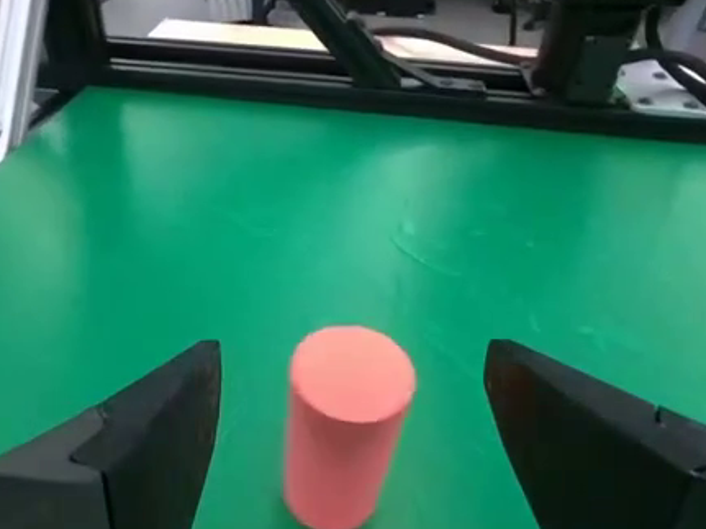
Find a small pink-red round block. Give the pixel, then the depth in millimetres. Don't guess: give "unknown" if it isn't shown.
(346,423), 114 mm
